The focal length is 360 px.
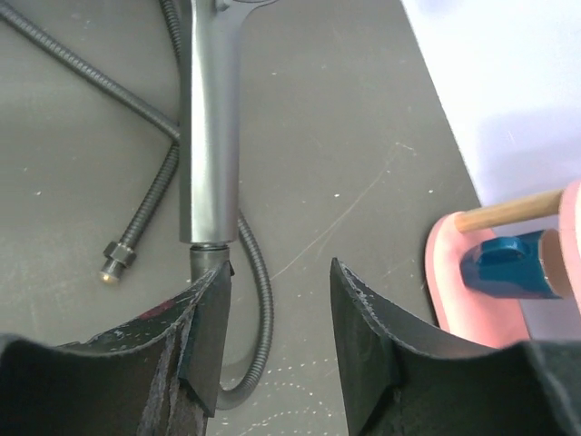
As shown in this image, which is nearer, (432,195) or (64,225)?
(64,225)

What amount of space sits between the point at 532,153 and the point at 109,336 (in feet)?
2.152

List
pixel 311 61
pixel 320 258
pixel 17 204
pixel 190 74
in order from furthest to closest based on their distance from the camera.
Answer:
pixel 311 61 > pixel 320 258 > pixel 17 204 > pixel 190 74

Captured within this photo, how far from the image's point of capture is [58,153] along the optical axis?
299mm

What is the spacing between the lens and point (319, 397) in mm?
374

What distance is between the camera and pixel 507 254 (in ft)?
1.362

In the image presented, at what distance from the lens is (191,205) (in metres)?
0.178

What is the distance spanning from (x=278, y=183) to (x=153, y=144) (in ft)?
0.451

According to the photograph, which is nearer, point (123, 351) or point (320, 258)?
point (123, 351)

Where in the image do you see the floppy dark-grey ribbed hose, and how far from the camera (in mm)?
(150, 204), 316 mm

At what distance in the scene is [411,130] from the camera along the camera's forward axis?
0.554 meters

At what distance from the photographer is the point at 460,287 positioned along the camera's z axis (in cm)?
48.9

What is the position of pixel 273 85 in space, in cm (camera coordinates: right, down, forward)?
(-2.0, -16.4, 43.2)

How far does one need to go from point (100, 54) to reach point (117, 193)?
13.7cm

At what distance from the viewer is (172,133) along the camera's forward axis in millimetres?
347

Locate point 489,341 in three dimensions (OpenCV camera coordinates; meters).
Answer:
(0.281, 0.171, 0.497)

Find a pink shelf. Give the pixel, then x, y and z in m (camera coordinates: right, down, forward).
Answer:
(455, 282), at (0.227, 0.084, 0.486)

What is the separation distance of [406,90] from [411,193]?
0.578ft

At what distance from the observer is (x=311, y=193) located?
427 mm

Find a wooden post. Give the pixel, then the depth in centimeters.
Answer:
(508, 210), 44.7 centimeters
